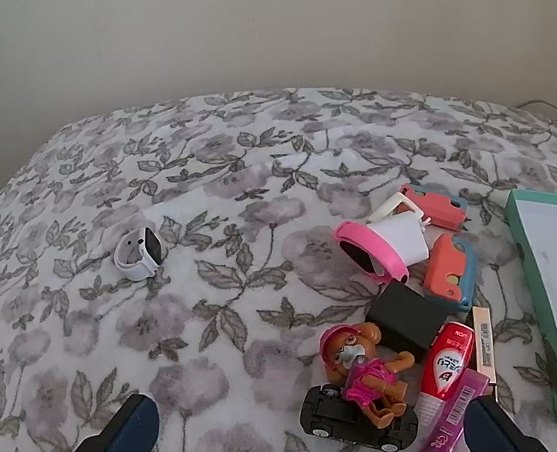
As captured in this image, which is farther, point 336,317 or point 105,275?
point 105,275

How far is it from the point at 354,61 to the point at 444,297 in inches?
18.39

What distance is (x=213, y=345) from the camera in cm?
27.4

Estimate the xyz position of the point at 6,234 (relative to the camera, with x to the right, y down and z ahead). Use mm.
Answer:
(-449, -11, 475)

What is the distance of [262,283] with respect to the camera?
0.31 metres

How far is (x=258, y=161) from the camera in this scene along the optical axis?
450 millimetres

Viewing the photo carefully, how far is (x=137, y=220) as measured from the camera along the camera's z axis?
39.2 centimetres

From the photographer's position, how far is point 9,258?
0.42 metres

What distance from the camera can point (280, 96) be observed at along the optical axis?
1.936 ft

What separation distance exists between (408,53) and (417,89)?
6.8cm

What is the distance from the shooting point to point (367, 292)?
0.29 metres

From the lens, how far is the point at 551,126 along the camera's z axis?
457mm

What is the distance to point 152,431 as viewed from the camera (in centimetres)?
9.5

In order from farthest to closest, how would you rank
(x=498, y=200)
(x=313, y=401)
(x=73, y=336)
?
1. (x=498, y=200)
2. (x=73, y=336)
3. (x=313, y=401)

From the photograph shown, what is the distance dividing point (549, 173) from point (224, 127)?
0.46 metres

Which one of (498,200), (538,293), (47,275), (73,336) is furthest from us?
(47,275)

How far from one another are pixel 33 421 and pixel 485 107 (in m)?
0.72

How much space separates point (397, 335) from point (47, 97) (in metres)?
0.95

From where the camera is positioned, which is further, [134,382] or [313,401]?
[134,382]

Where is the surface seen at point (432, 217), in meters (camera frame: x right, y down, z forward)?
(0.145, -0.012, 0.323)

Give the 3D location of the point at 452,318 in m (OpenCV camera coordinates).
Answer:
(0.138, 0.070, 0.256)

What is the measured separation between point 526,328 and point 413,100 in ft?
1.34

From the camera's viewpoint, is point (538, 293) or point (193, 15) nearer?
point (538, 293)
